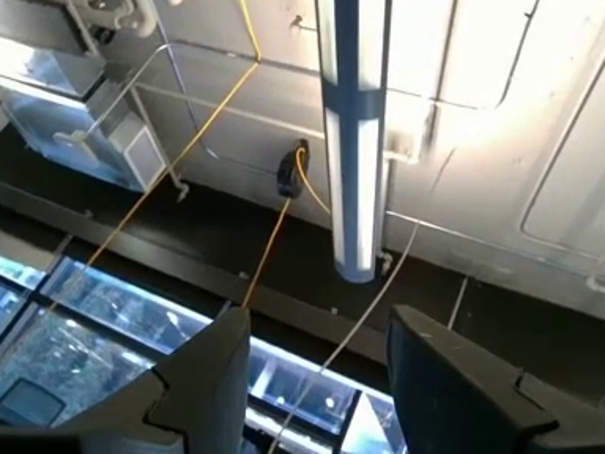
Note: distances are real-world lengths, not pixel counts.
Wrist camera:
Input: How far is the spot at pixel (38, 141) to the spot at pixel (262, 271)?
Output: Approximately 1.77 m.
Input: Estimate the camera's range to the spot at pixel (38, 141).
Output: The spot at pixel (38, 141) sits about 3.39 m away.
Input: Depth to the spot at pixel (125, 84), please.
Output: Roughly 2.91 m.
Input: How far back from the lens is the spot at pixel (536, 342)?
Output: The depth is 2.99 m.
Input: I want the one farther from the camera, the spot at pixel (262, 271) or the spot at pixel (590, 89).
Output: The spot at pixel (262, 271) is deeper.
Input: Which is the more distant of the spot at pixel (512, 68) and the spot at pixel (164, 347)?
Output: The spot at pixel (164, 347) sits farther back.
